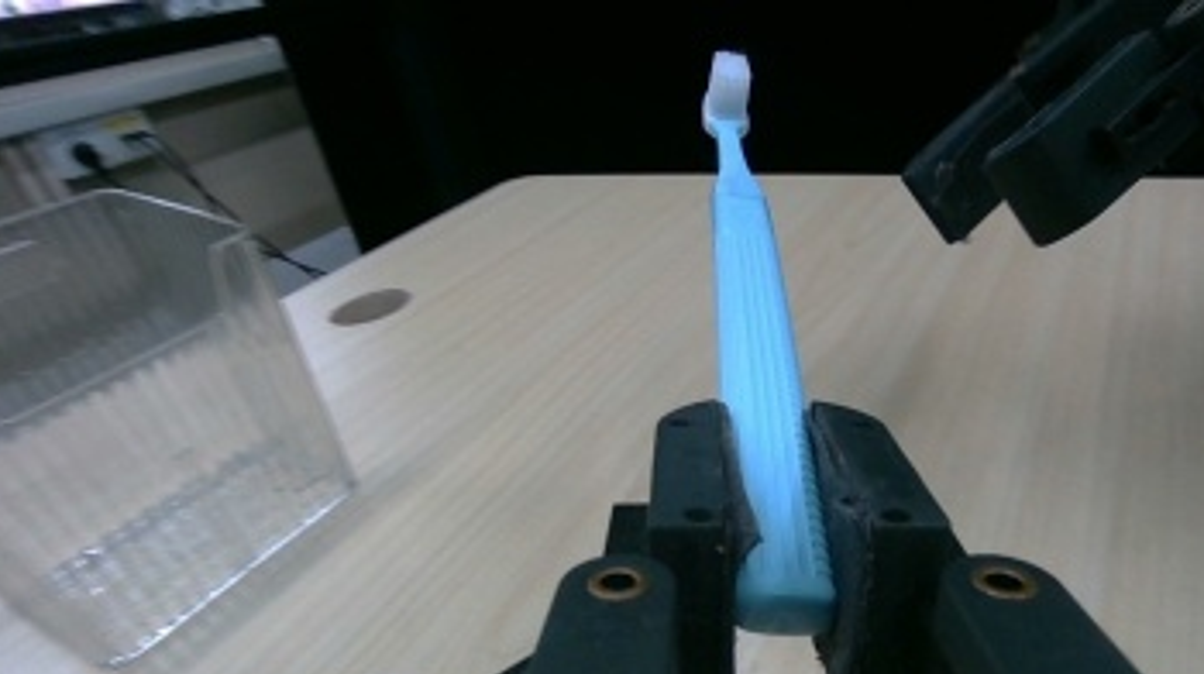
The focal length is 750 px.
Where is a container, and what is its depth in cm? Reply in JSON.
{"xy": [159, 455], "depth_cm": 22.6}
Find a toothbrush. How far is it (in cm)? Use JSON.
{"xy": [782, 579], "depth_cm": 8.5}
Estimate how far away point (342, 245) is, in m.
1.731
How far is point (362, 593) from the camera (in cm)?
24.3
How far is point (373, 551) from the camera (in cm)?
26.0
